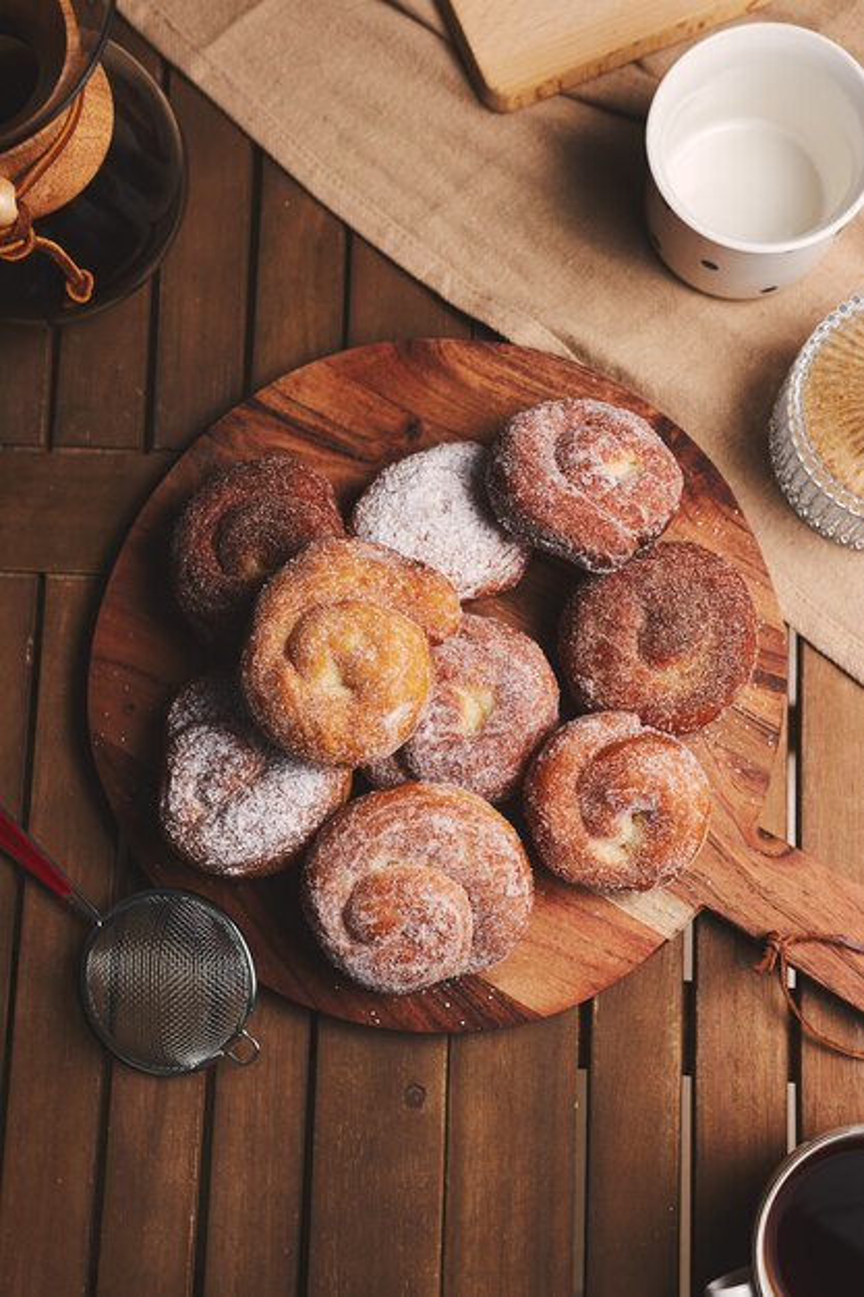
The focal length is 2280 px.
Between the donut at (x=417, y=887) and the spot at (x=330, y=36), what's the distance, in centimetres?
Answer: About 39.2 centimetres apart.
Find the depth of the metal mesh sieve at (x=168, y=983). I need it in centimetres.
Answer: The camera is 98.1 centimetres from the metal mesh sieve at (x=168, y=983).
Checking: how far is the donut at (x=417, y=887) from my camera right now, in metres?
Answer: About 0.906 metres.
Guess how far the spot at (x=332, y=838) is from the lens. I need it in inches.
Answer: 36.2 inches from the camera.
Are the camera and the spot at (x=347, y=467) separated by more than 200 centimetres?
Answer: no
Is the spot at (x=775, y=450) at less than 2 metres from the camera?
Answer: yes
